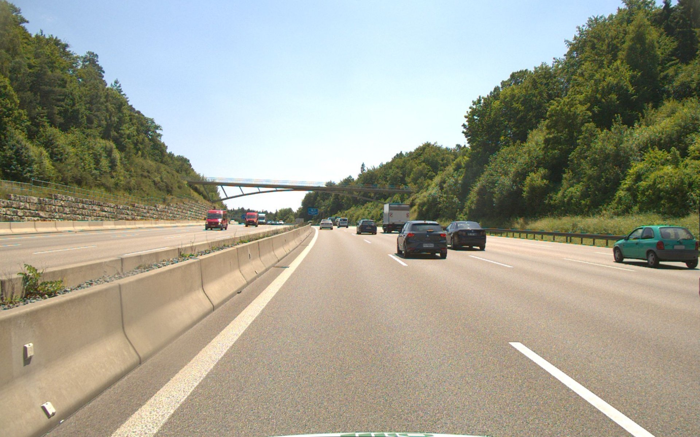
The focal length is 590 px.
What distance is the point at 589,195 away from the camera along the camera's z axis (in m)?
56.3

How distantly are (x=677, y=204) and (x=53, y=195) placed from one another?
178ft

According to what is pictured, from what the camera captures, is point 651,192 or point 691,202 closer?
point 691,202

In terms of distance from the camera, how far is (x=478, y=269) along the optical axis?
1820 cm

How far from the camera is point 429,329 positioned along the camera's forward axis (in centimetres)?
813

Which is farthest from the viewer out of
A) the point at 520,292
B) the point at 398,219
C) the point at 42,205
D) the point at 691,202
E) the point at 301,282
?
the point at 398,219

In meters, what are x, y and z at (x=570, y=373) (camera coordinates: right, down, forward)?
(2.15, 1.51, 5.90)

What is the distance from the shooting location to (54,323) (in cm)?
455

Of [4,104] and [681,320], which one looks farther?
[4,104]

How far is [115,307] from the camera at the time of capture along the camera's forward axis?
18.9ft

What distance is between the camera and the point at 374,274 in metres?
16.0

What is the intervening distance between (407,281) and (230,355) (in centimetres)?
823

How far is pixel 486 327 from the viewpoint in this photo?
841 centimetres

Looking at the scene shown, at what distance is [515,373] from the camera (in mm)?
5921

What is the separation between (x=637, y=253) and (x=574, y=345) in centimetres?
1631

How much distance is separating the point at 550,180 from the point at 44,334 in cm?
7017

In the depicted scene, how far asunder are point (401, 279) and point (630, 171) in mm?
41106

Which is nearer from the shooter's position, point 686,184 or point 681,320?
point 681,320

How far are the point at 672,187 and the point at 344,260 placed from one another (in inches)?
1185

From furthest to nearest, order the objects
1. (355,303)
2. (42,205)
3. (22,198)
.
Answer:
(42,205)
(22,198)
(355,303)

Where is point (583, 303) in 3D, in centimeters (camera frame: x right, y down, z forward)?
(421, 156, 1087)

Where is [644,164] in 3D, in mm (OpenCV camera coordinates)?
(23874, -3977, 48668)

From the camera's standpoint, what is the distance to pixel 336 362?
250 inches
